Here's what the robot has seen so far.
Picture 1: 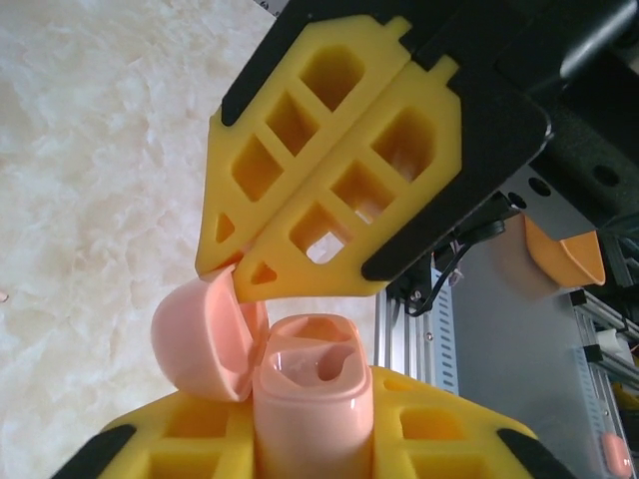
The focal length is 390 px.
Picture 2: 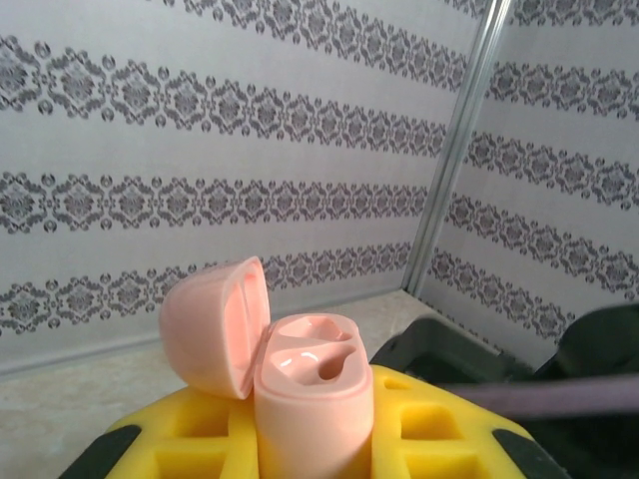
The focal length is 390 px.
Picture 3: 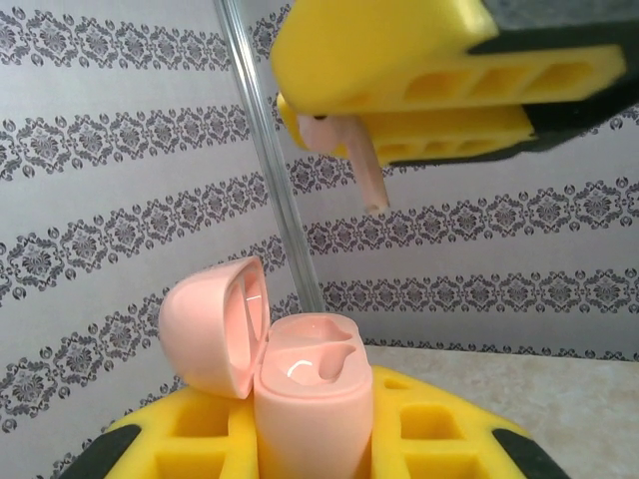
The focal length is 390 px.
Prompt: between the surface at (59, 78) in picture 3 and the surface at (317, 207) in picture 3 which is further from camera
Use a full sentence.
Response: Out of the surface at (59, 78) in picture 3 and the surface at (317, 207) in picture 3, the one further from the camera is the surface at (317, 207) in picture 3.

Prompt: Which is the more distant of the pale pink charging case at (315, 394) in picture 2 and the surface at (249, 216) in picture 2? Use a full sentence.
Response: Checking the pale pink charging case at (315, 394) in picture 2 against the surface at (249, 216) in picture 2, the farther from the camera turns out to be the surface at (249, 216) in picture 2.

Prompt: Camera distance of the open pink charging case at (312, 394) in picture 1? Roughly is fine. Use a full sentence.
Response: The camera is separated from the open pink charging case at (312, 394) in picture 1 by 60 mm.

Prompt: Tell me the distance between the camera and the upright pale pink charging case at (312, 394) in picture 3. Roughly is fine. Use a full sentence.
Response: Measured from the camera, the upright pale pink charging case at (312, 394) in picture 3 is 58 mm away.

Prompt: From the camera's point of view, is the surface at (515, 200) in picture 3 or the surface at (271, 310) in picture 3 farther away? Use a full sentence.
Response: Of the pair the surface at (271, 310) in picture 3 and the surface at (515, 200) in picture 3, the one farther out is the surface at (271, 310) in picture 3.

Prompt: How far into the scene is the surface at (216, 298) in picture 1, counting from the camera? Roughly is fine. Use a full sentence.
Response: The camera sees the surface at (216, 298) in picture 1 at a depth of 71 mm.

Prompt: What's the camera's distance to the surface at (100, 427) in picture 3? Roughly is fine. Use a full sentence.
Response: The surface at (100, 427) in picture 3 is at a depth of 512 mm.

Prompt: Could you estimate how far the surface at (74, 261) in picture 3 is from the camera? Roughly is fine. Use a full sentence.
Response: The distance from the camera to the surface at (74, 261) in picture 3 comes out to 507 mm.

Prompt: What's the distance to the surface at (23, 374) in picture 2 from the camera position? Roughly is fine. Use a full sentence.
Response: Relative to the camera, the surface at (23, 374) in picture 2 sits at a depth of 468 mm.

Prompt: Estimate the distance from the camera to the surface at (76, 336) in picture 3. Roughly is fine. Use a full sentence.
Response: Along the camera's viewing axis, the surface at (76, 336) in picture 3 is 501 mm out.

